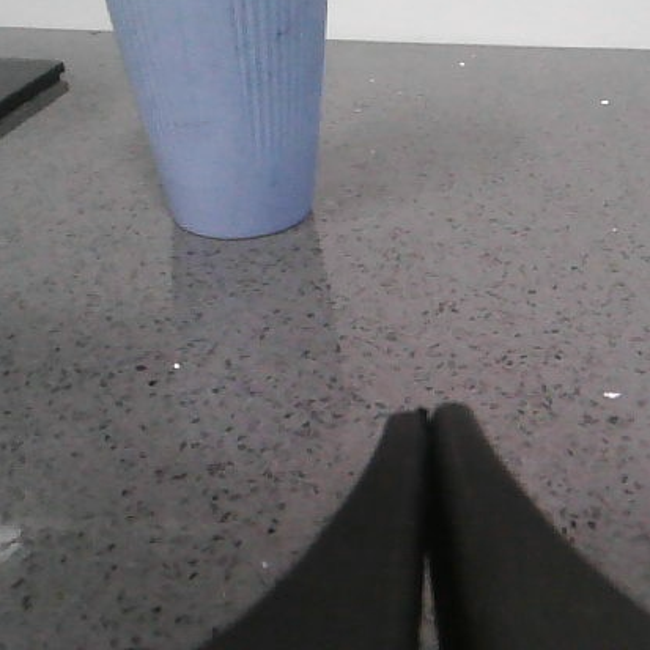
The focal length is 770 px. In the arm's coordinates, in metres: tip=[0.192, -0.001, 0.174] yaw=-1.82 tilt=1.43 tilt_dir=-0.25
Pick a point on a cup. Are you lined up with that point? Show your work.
Cup: at (222, 70)
Spot straight below the gripper: below the picture
Gap right in the picture ~ -0.067 m
Gap up in the picture ~ 0.167 m
Picture right, in the arm's axes = (cos(yaw), sin(yaw)) = (cos(-1.82), sin(-1.82)) = (-0.247, -0.969)
Picture up, in the arm's axes = (-sin(yaw), cos(yaw)) = (0.969, -0.247)
Move = gap right * picture right + gap up * picture up = -0.067 * (-0.247, -0.969) + 0.167 * (0.969, -0.247) = (0.178, 0.024) m
Target = tip + move = (0.192, -0.001) + (0.178, 0.024) = (0.370, 0.023) m
Distance to move = sqrt(0.178**2 + 0.024**2) = 0.180 m
Lined up (within 0.02 m)? 0.180 >= 0.02, so no
